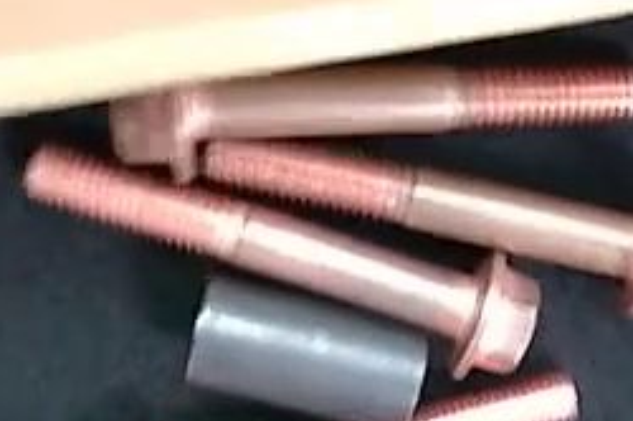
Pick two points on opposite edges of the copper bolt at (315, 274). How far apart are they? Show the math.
Real size ≈ 6.2 cm
Opposite edges: (100, 222), (533, 327)
Size in pixels = √((533 - 100)² + (327 - 222)²) = 446 px
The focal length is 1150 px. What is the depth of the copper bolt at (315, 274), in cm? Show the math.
Distance = focal length × real size / size in pixels = 1150 × 6.2 / 446 = 16.0 cm
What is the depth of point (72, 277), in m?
0.16
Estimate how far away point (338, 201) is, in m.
0.16
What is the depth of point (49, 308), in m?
0.16
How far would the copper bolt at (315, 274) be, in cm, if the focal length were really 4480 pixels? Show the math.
Distance = focal length × real size / size in pixels = 4480 × 6.2 / 446 = 62.3 cm
